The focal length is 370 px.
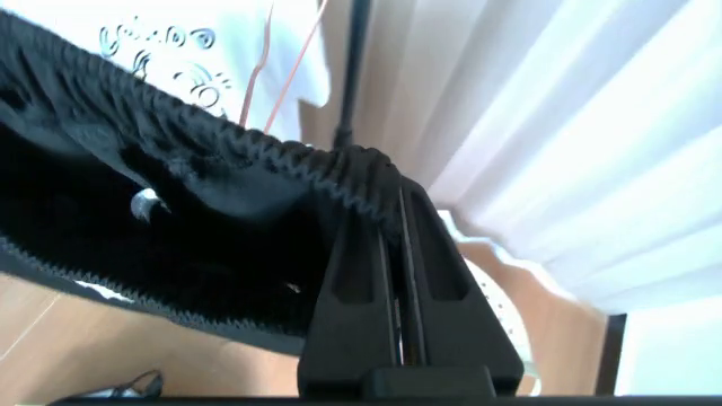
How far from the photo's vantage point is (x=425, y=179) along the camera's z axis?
121.7 centimetres

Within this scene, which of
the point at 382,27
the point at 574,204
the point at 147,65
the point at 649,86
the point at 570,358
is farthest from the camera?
the point at 570,358

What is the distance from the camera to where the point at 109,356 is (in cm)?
109.3

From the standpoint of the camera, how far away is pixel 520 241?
1289 mm

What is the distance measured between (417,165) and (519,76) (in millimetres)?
510

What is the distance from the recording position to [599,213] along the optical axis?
38.72 inches

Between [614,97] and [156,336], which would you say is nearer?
[614,97]

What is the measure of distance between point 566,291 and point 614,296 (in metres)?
0.15

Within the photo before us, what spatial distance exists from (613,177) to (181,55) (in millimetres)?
948

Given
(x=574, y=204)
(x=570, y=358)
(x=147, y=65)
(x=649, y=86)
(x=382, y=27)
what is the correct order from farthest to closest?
(x=570, y=358), (x=574, y=204), (x=382, y=27), (x=649, y=86), (x=147, y=65)

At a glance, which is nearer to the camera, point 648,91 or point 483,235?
point 648,91

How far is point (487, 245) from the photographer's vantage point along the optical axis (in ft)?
4.63

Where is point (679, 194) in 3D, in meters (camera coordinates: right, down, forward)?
(0.711, -0.023, 0.809)

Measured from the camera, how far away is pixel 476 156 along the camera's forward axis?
1.03 m

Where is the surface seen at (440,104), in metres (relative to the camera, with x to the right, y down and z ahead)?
(0.209, -0.264, 0.962)

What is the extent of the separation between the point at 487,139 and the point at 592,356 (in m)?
0.91

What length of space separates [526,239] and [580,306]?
36.5 cm

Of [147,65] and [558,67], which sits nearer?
[147,65]

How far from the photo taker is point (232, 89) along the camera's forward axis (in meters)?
0.69

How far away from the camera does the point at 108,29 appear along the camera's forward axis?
487 mm

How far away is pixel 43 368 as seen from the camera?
3.454 feet

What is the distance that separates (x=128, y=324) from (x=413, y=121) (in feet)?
3.57

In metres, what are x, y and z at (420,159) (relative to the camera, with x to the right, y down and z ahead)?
(0.194, -0.147, 1.203)
